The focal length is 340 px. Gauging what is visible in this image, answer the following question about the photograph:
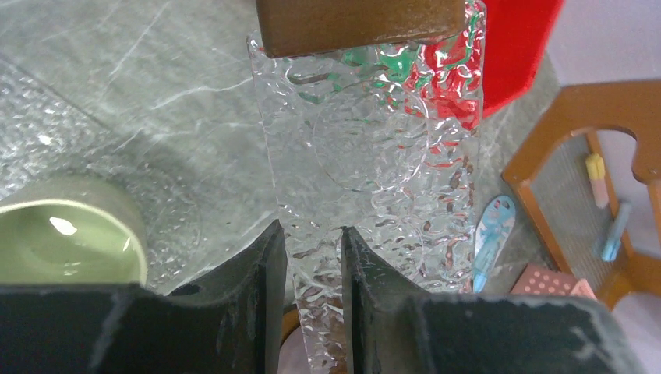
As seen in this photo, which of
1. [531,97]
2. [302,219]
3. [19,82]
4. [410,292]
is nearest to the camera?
[410,292]

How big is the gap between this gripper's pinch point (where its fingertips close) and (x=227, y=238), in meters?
0.183

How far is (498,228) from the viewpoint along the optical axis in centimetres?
50.1

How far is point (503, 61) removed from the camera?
0.372 meters

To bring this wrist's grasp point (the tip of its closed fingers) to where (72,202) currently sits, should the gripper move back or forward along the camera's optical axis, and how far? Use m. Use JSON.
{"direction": "forward", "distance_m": 0.021}

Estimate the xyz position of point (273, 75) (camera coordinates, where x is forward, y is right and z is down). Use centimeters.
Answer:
(10.9, -1.8, -3.7)

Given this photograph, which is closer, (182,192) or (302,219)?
(302,219)

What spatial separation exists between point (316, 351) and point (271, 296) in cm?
6.9

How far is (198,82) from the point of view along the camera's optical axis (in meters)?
0.269

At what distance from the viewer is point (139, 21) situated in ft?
0.794

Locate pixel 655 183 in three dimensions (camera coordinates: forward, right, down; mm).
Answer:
(354, 346, -6)

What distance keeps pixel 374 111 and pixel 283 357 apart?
0.273m

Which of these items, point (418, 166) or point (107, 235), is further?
point (107, 235)

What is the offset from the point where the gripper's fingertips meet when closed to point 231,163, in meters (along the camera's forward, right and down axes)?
(0.146, -0.080, -0.040)

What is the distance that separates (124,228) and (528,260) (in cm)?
59.9

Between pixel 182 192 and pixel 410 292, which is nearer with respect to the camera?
pixel 410 292

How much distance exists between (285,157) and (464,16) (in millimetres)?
70

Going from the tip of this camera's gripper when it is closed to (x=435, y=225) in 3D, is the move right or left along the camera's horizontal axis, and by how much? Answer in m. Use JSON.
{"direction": "right", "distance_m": 0.046}

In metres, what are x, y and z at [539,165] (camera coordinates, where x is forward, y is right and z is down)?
(0.450, 0.284, -0.032)

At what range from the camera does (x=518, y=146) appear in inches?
19.14

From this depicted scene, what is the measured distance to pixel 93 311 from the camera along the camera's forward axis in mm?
33

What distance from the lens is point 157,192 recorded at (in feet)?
0.892

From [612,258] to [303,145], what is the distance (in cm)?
78.0

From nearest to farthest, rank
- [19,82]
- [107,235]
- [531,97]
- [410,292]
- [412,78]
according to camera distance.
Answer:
[410,292]
[412,78]
[19,82]
[107,235]
[531,97]

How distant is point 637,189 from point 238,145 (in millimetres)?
696

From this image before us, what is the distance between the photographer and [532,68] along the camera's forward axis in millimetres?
342

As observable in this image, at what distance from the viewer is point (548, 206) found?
21.58 inches
